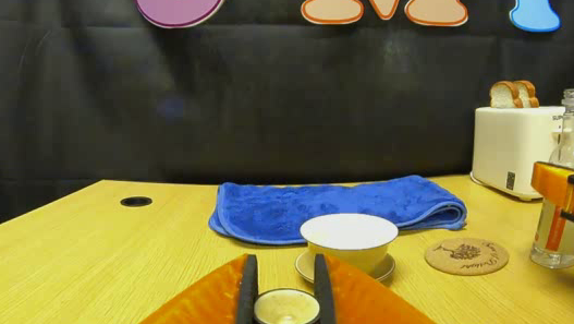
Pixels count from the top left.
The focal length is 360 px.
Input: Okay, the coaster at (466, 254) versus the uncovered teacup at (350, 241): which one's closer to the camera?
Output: The uncovered teacup.
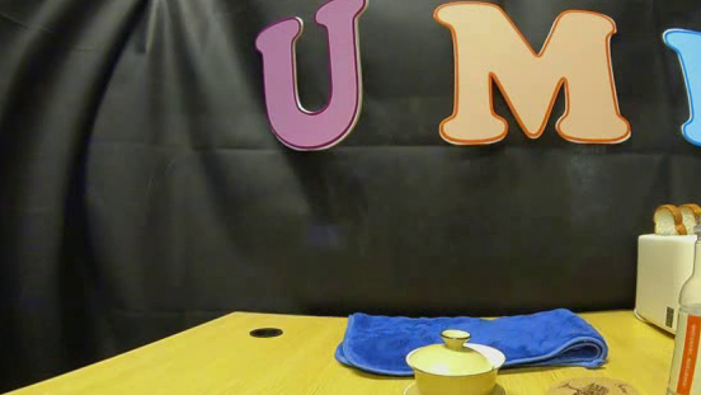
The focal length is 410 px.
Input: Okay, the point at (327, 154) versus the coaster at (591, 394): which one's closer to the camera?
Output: The coaster at (591, 394).
